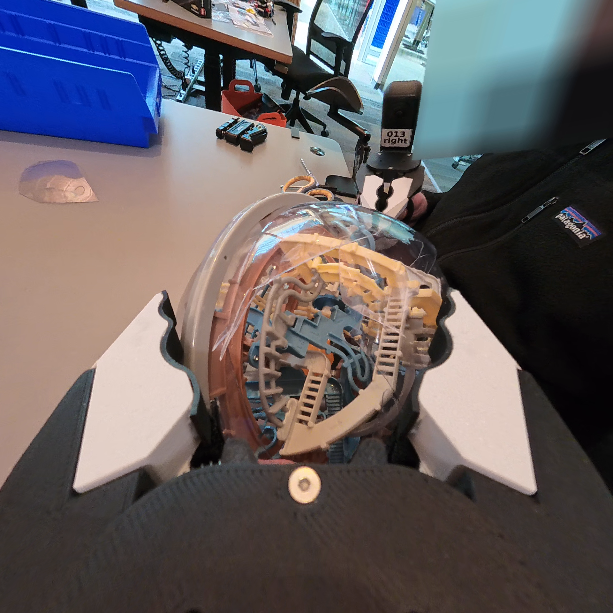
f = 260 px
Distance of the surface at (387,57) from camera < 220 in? yes
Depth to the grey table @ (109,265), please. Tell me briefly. From the viewpoint of this photo, the grey table @ (109,265) is 30 cm away.
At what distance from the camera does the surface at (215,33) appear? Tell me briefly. The camera is separated from the surface at (215,33) by 115 cm.
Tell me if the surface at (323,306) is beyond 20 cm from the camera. no
